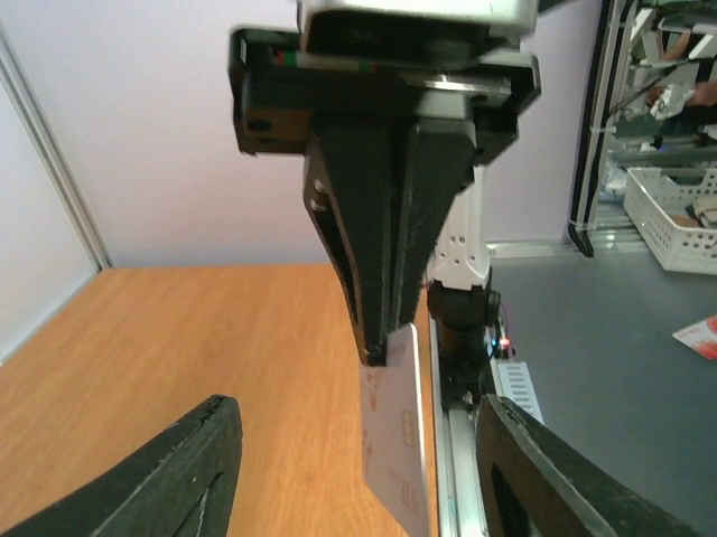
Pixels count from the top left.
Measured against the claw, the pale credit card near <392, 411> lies right.
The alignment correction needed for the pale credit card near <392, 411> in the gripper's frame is 1.0 centimeters right and 2.6 centimeters down.
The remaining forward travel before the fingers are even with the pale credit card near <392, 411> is 3.0 centimeters.
